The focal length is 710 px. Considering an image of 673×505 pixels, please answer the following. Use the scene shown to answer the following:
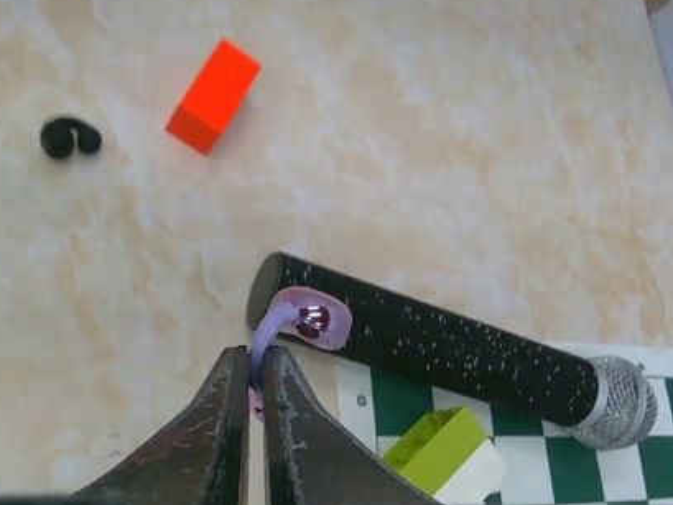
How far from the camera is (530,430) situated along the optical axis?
0.40m

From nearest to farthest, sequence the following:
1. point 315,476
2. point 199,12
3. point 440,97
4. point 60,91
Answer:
point 315,476 < point 60,91 < point 199,12 < point 440,97

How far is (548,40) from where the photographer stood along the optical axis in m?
0.53

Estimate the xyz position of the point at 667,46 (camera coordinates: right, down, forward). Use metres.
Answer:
(0.280, -0.174, 0.630)

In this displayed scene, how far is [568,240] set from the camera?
1.549 feet

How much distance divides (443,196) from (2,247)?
0.25 metres

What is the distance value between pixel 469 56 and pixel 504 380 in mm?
228

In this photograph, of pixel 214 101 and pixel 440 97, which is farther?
pixel 440 97

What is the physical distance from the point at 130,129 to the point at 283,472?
0.29 meters

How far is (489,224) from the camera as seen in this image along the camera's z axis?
1.446 feet

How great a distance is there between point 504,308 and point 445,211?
0.07m

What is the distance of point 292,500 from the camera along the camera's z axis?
7.4 cm

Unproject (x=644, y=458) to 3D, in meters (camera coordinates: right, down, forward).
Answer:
(0.185, 0.124, 0.440)

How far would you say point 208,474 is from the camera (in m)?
0.08

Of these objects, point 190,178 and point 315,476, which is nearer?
point 315,476

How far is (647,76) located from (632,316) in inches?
8.38

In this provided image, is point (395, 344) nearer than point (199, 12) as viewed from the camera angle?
Yes

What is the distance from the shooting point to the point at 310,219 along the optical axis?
377 millimetres

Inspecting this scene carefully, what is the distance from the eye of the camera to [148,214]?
332 millimetres

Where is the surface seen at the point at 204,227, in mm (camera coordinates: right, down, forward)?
(-65, -12, 344)

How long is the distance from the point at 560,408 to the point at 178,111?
245mm

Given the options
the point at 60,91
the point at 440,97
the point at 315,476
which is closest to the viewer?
the point at 315,476

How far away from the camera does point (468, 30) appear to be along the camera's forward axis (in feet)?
1.61
